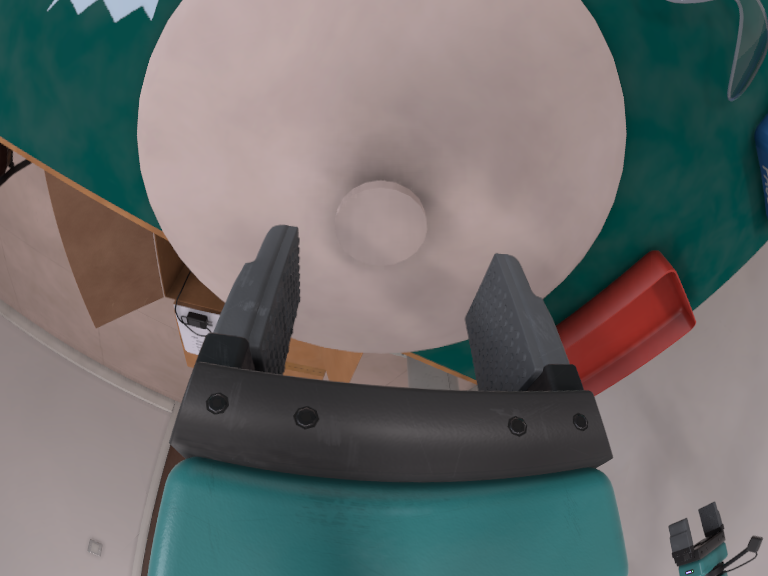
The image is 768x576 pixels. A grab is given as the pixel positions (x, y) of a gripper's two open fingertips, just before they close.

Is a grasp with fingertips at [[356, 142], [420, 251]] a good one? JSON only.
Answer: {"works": true}

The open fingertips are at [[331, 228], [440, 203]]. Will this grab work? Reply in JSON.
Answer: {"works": true}

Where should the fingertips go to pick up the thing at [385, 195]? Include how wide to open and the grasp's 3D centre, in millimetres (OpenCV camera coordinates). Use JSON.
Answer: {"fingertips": [[318, 205], [445, 205]], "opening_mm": 62, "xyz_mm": [-1, -40, 160]}

